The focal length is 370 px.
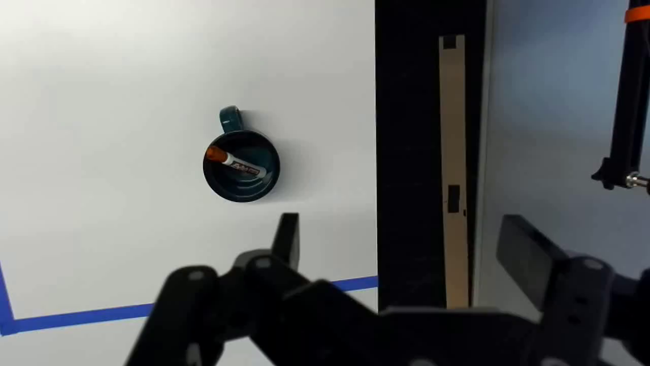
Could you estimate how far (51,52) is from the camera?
0.52 metres

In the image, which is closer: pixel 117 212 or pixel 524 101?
pixel 117 212

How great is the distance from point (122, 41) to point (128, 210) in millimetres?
254

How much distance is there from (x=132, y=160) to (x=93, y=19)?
20.4cm

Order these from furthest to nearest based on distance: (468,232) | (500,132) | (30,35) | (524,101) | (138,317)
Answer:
(468,232) > (500,132) > (524,101) > (138,317) > (30,35)

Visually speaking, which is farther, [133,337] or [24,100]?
[133,337]

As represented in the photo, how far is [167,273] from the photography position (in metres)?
0.63

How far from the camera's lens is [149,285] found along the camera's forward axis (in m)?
0.63

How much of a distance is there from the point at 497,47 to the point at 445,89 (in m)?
0.23

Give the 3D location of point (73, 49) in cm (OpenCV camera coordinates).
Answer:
(-35.7, -19.1, 52.6)

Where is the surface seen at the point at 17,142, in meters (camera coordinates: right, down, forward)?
(-0.449, -0.062, 0.541)

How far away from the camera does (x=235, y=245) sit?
0.63m

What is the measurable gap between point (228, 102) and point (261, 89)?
0.180 ft

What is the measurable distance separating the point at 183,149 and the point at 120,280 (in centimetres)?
24.5

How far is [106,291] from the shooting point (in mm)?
616

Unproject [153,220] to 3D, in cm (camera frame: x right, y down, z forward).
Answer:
(-28.0, 5.8, 60.1)

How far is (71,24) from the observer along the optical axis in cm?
51.9

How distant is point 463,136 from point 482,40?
37.6cm

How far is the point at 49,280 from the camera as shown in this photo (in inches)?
23.44

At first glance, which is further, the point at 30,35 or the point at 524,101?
the point at 524,101

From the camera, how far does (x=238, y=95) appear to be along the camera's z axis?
578 millimetres

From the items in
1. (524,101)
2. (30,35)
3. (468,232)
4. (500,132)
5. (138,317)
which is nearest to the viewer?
(30,35)

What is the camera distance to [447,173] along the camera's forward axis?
1.55 m
